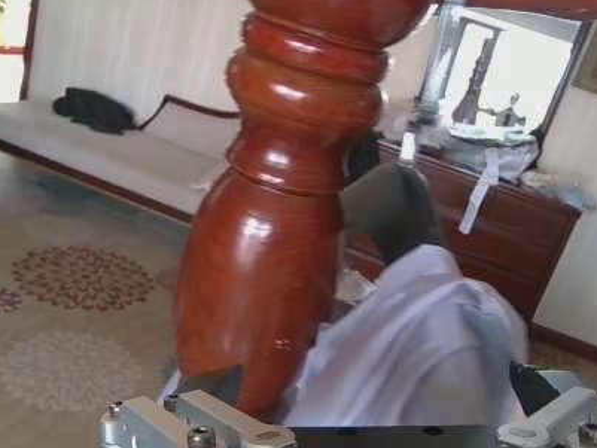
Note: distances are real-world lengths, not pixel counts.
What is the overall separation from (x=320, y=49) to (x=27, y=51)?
13.389 ft

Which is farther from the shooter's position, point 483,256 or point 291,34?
point 483,256

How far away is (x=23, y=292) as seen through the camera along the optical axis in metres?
2.431

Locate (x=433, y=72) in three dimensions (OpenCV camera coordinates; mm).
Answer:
(725, -810, 3103)

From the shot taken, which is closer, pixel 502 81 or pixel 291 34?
pixel 291 34

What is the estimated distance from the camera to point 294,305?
10.99 inches

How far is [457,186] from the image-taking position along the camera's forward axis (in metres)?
2.808

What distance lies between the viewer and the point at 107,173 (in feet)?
9.974

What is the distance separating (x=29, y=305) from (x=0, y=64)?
3.834 metres

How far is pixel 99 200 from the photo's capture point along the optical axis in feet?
11.459

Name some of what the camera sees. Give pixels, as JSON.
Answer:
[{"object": "clothes", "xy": [419, 325]}]

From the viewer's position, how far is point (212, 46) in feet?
11.467

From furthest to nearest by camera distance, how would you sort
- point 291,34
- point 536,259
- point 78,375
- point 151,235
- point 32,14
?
point 32,14 → point 151,235 → point 536,259 → point 78,375 → point 291,34

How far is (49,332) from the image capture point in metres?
2.223

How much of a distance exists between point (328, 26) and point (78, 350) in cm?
216.5

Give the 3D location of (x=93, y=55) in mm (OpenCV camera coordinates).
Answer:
(-1246, -1026, 3712)

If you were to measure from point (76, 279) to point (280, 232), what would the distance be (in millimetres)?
2547

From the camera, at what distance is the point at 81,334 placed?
2.264 m
